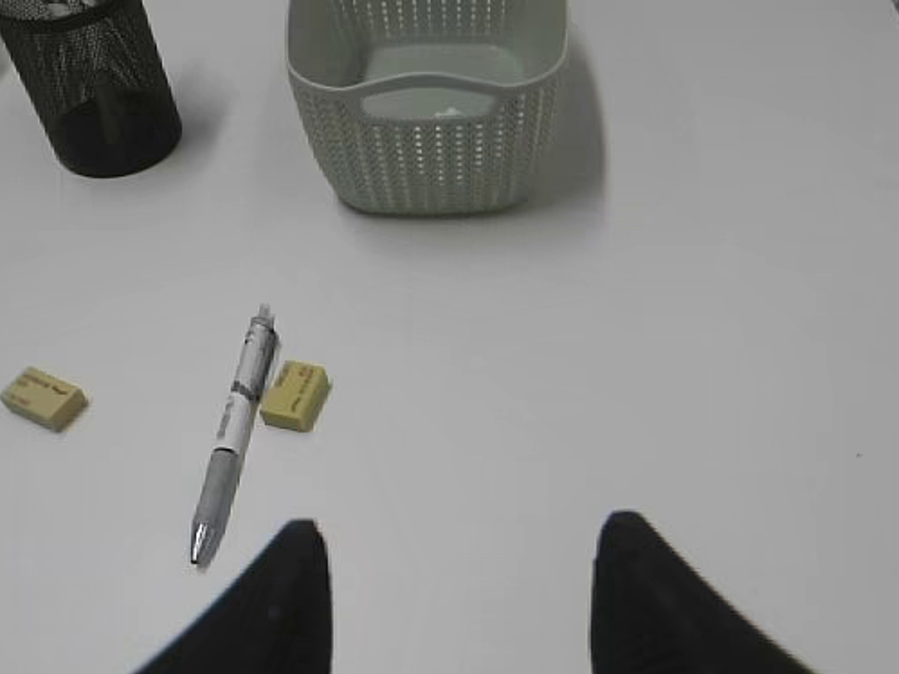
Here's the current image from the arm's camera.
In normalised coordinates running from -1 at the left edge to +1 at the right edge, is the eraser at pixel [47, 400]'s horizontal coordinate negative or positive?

Negative

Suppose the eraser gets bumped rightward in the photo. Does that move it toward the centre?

Yes

